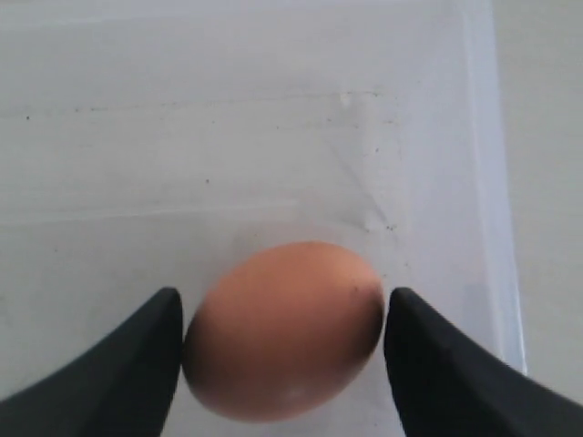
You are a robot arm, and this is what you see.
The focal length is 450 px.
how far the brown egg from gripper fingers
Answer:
1.7 centimetres
